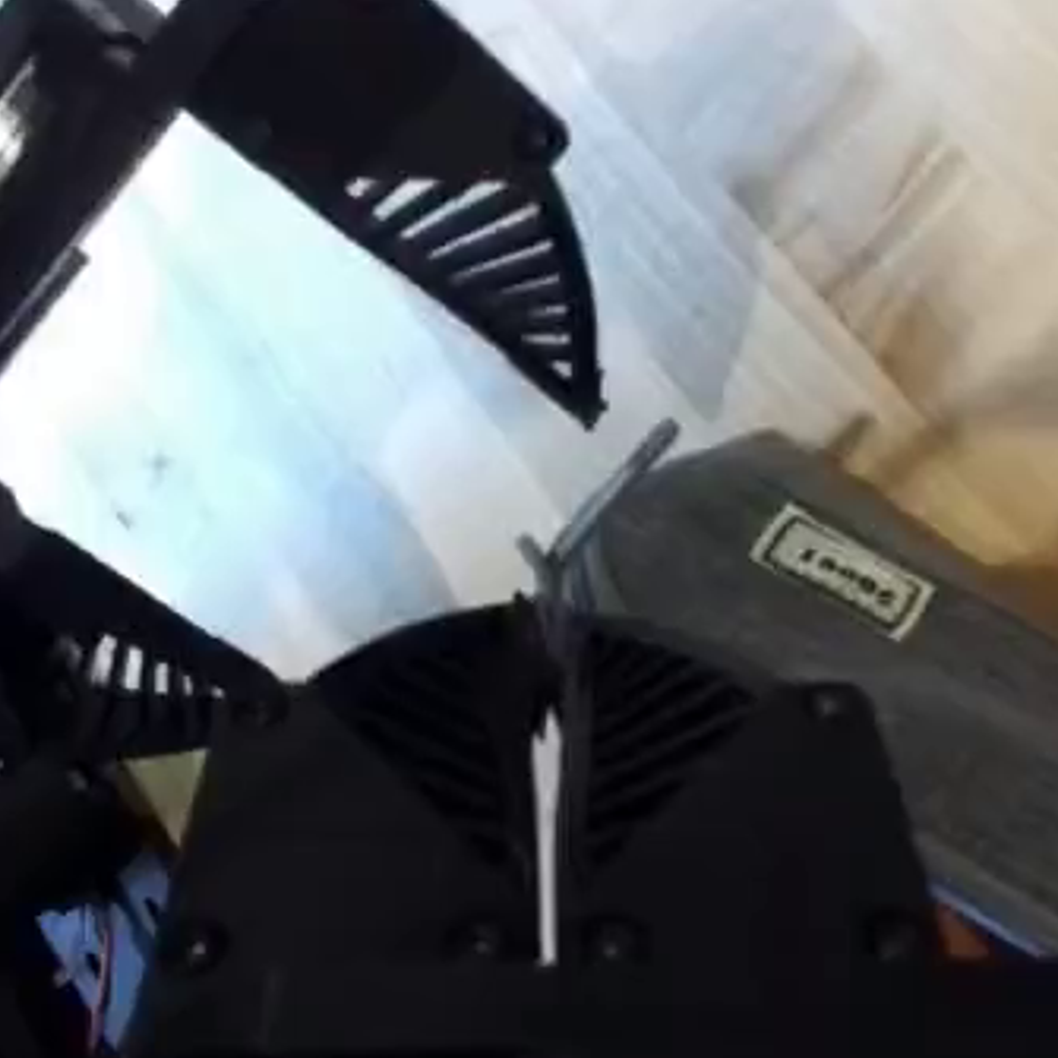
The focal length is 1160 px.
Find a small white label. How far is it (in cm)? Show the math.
Location: (797, 547)
Opposite edges: (765, 527), (919, 614)
Span in pixels = √((919 - 765)² + (614 - 527)²) = 177 px
Real span ≈ 3.6 cm
Depth = focal length × real span / span in pixels = 1160 × 3.6 / 177 = 23.6 cm
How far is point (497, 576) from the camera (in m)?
0.343
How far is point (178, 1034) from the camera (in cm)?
10.2
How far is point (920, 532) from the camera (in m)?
0.265
